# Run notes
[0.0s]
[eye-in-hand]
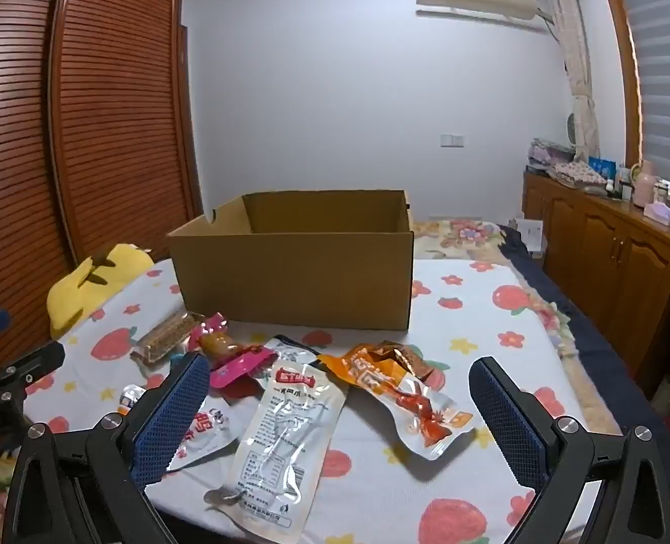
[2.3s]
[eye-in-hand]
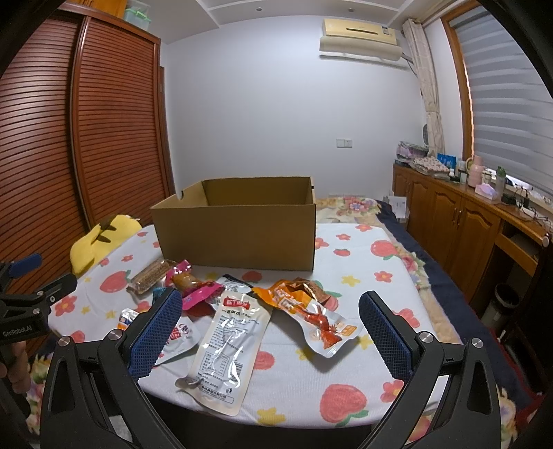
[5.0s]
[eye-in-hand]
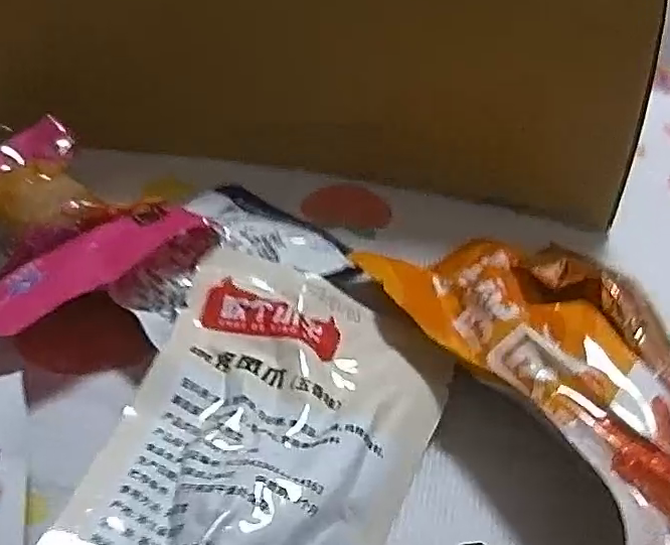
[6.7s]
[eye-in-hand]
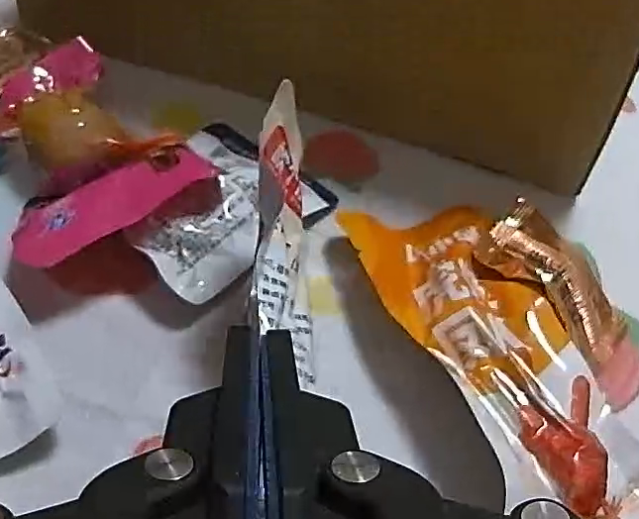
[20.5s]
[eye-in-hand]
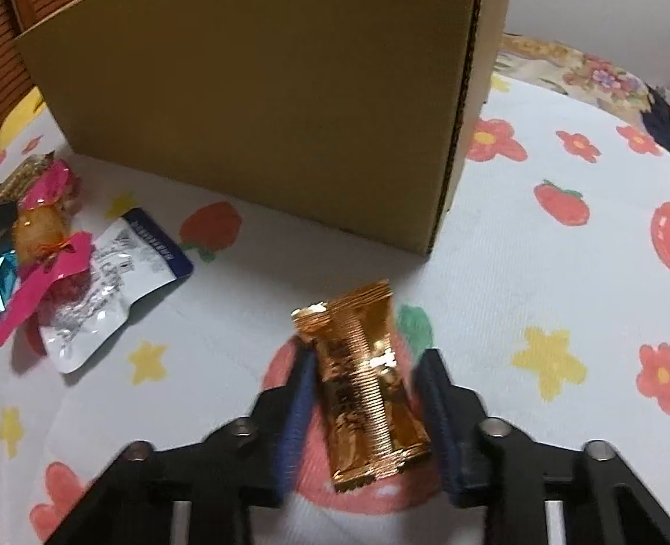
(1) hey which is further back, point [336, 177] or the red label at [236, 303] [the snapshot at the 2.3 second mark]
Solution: Point [336, 177].
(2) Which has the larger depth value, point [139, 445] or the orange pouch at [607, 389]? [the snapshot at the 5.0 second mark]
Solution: The orange pouch at [607, 389].
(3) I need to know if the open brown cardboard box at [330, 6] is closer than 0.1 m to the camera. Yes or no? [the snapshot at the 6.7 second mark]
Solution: No.
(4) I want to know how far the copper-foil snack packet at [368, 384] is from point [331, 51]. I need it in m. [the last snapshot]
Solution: 0.10 m.
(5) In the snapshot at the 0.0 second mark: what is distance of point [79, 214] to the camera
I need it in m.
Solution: 0.71 m.
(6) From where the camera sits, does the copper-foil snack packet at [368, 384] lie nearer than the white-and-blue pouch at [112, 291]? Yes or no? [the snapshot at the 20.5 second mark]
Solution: Yes.
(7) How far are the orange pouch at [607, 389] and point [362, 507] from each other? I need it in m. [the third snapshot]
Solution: 0.07 m.
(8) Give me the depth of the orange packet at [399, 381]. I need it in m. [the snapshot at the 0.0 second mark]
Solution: 0.27 m.
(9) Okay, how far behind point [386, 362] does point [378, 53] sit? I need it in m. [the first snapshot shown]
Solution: 1.47 m.
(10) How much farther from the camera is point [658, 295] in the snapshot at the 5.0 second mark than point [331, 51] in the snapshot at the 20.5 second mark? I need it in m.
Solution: 0.12 m.
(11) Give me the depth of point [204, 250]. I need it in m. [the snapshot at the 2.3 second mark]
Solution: 0.38 m.
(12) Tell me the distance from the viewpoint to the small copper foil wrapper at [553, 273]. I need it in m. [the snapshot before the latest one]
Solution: 0.20 m.
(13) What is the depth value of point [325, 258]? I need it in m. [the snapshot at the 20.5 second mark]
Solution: 0.16 m.
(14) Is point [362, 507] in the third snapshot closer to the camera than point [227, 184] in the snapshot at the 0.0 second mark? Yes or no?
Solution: Yes.
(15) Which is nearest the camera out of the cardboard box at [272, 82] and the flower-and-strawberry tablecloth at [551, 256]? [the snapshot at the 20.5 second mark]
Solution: The cardboard box.
